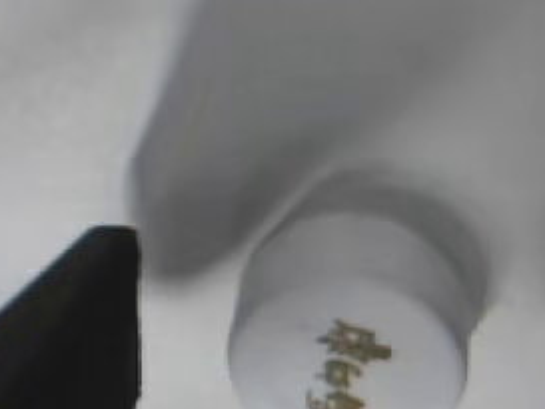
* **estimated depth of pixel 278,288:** 12 cm
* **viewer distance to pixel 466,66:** 12 cm
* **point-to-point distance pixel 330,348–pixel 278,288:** 1 cm
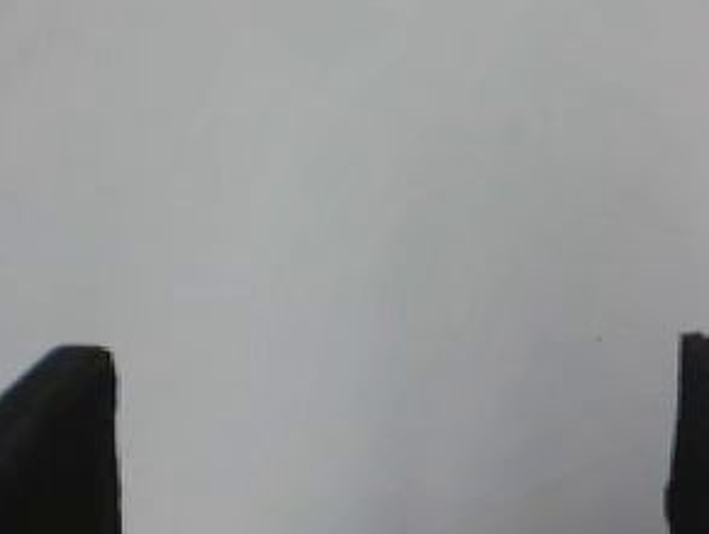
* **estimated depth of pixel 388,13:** 43 cm
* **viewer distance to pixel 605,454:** 35 cm
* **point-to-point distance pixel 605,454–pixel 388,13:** 18 cm
